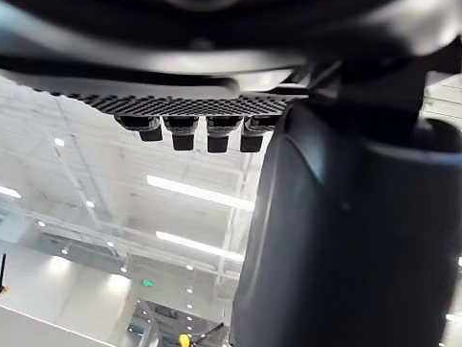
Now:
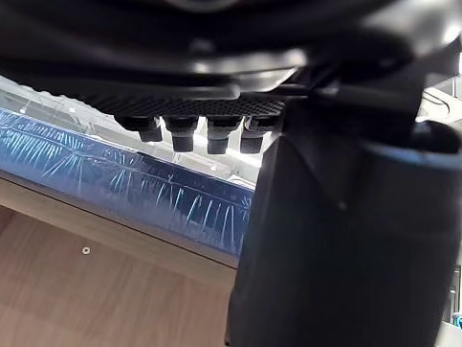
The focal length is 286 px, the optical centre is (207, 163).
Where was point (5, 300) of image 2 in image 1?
out of view
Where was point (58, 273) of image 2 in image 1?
out of view
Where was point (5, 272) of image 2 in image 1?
out of view
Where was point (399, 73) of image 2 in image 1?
on the gripper
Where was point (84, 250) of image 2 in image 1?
out of view
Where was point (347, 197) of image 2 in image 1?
on the gripper
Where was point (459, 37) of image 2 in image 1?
on the gripper
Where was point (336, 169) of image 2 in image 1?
on the gripper
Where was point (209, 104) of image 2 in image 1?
on the gripper
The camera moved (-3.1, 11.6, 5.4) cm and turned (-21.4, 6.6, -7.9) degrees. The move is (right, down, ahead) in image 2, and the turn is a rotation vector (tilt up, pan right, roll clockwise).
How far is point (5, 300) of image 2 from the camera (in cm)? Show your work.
Same point in image 1: out of view, so can't triangulate
Depth by eye ≈ 37.4 cm
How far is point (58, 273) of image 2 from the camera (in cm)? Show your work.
Same point in image 1: out of view, so can't triangulate
Depth by eye ≈ 40.4 cm
